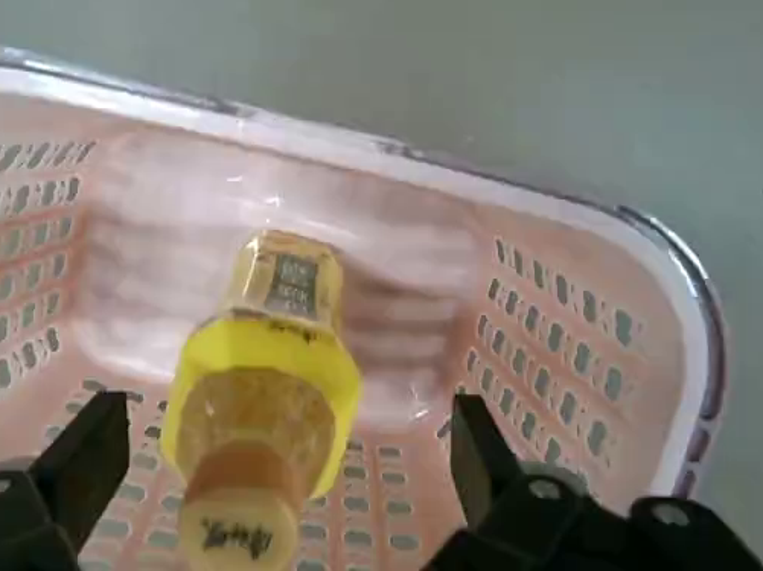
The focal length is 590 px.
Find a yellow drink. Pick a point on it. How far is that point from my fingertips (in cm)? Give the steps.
Where the fingertips would meet: at (292, 405), depth ≈ 15.6 cm
Yellow drink: at (261, 396), depth ≈ 17.1 cm
Ahead = object depth − fingertip depth = 17.1 − 15.6 = 1.5 cm
Right of the fingertips ≈ -1.0 cm
Down from the fingertips ≈ 0.2 cm
Straight-line distance = √(ahead² + right² + down²) = √(1.5² + (-1.0)² + 0.2²) = 1.8 cm
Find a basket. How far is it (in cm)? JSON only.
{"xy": [596, 282], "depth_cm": 22.1}
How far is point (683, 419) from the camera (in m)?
0.189
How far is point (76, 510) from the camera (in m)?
0.114
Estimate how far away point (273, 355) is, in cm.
18.2
